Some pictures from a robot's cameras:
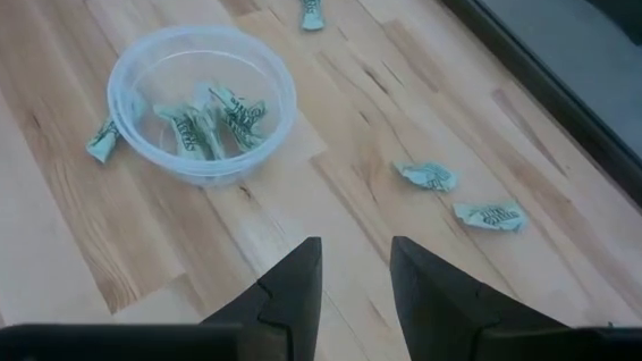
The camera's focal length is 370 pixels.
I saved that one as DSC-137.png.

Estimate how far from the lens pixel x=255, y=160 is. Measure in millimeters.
205
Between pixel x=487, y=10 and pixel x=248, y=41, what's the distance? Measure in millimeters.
273
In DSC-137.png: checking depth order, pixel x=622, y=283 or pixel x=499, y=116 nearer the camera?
pixel x=622, y=283
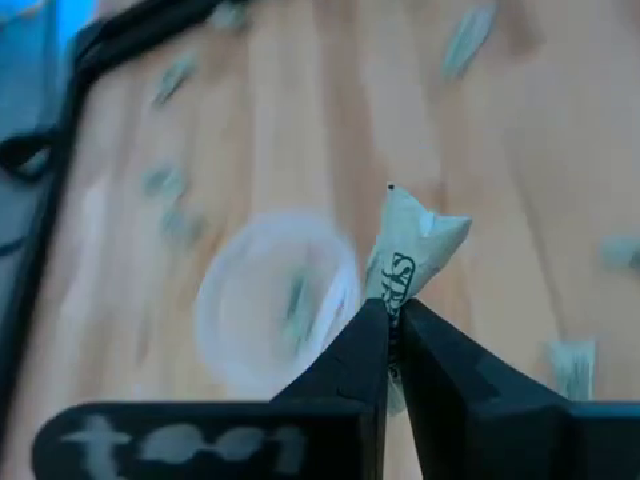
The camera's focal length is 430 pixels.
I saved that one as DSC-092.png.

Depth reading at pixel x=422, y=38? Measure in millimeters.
345
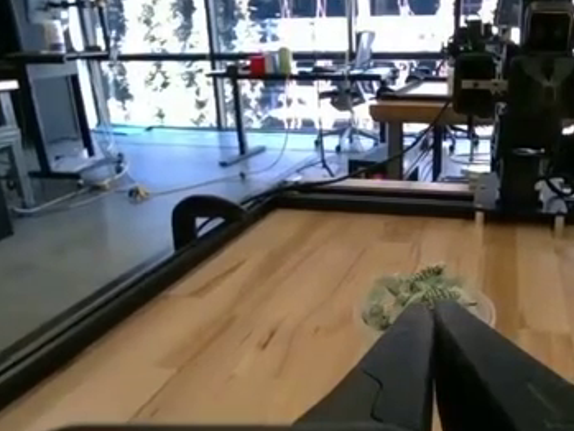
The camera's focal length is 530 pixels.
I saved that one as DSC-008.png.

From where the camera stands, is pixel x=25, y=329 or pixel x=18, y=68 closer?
pixel x=25, y=329
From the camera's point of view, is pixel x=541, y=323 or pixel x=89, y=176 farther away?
pixel x=89, y=176
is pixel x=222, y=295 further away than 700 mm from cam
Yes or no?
No.
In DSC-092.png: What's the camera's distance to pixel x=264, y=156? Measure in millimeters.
374
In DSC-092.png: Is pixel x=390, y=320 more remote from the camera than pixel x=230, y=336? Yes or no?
No.
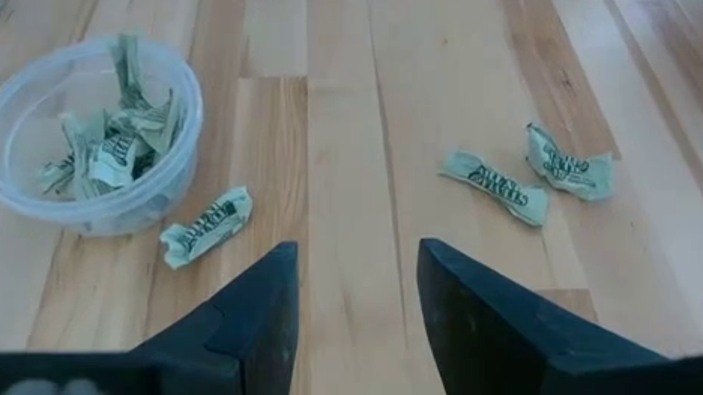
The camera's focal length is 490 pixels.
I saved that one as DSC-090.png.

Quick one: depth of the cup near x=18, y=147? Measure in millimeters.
231
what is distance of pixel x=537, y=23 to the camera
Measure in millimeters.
345
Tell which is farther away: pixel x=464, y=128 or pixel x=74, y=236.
pixel x=464, y=128
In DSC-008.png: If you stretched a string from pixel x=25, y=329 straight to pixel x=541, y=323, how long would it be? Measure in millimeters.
2437
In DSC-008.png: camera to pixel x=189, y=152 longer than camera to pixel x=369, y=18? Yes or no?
Yes.
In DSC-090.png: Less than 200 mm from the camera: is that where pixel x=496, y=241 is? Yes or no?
No.
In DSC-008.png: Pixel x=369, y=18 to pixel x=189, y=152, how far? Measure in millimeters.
2045
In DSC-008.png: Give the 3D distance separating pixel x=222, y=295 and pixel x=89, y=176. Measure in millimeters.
4295
